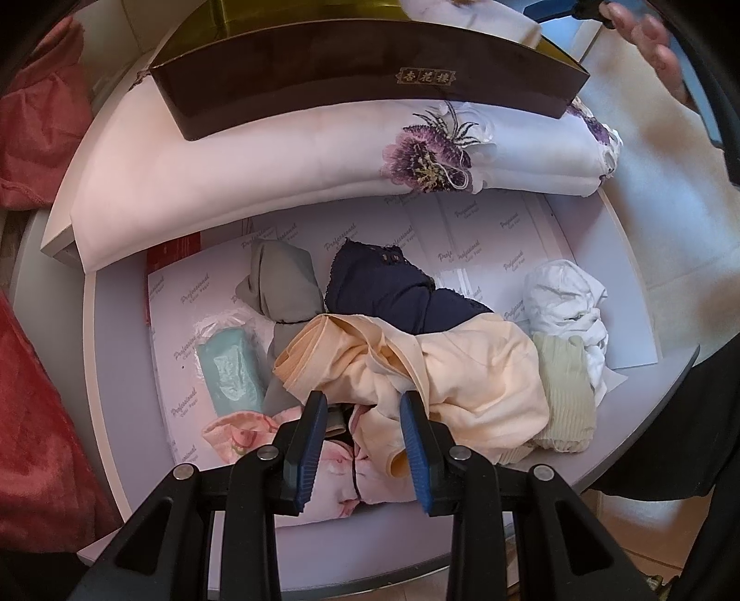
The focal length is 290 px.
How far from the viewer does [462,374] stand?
0.499 ft

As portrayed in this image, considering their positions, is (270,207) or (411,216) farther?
(411,216)

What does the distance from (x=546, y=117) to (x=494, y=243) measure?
0.151 m

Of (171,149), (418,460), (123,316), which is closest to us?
(418,460)

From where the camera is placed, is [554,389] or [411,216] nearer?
[554,389]

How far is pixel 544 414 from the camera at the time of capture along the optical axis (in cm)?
15.8

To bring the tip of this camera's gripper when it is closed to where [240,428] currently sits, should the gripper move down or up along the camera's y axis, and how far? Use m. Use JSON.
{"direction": "down", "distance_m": 0.048}

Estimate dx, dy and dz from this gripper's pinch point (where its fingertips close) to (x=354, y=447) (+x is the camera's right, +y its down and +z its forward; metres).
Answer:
(-0.010, 0.061, 0.050)

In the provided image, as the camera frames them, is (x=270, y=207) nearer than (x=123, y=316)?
Yes

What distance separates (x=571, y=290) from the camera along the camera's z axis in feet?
0.688

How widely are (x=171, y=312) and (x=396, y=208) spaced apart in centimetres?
27.3

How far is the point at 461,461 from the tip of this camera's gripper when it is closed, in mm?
66

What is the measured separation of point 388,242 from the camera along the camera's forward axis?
0.273 m

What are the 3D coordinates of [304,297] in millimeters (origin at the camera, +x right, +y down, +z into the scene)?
(-56, -9, 243)

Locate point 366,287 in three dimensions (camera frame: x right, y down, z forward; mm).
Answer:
(-2, -16, 217)

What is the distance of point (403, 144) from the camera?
0.520 ft

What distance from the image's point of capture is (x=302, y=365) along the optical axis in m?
0.168

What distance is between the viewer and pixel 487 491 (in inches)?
2.20

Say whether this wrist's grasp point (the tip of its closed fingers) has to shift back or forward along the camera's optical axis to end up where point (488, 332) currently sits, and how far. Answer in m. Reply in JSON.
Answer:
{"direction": "forward", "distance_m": 0.045}

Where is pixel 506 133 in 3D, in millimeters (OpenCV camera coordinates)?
(103, -131, 166)

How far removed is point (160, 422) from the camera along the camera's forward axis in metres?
0.239

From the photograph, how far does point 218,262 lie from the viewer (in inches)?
10.85

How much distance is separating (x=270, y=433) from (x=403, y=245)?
8.05 inches

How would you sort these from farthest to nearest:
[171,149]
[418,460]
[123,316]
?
[123,316], [171,149], [418,460]

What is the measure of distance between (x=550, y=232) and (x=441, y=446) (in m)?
0.332

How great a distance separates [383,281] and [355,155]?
9.5cm

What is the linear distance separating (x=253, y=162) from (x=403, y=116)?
0.325ft
